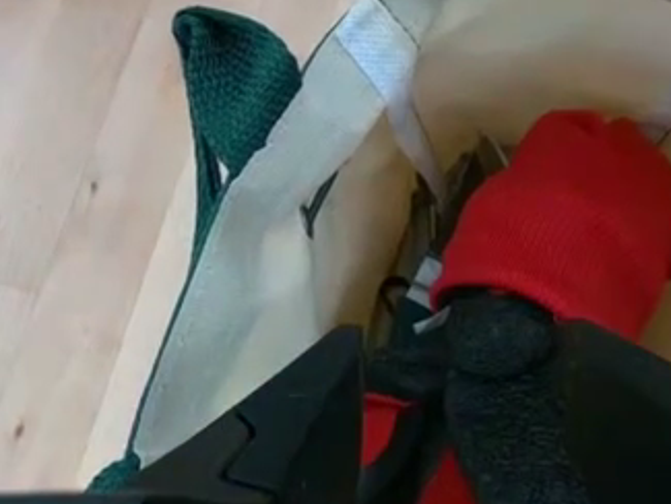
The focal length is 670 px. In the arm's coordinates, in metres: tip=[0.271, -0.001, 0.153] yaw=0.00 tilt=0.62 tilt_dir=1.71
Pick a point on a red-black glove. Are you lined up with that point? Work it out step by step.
Red-black glove: pixel (585, 222)
Spot straight below the gripper: (457, 357)
Offset right in the image ≈ 0.028 m
Offset up in the image ≈ 0.029 m
Image right, in the arm's axes = (cos(yaw), sin(yaw)) = (cos(0.00), sin(0.00)) = (1.000, 0.000)
Image up, in the arm's axes = (-sin(yaw), cos(yaw)) = (0.000, 1.000)
Move = offset right × image right + offset up × image up = 0.028 × (1.000, 0.000) + 0.029 × (0.000, 1.000) = (0.028, 0.029) m
Target = tip + move = (0.271, -0.001) + (0.028, 0.029) = (0.299, 0.028) m
Distance to move = √(0.028² + 0.029²) = 0.040 m
Lined up (within 0.02 m)? 0.040 ≥ 0.02, so no
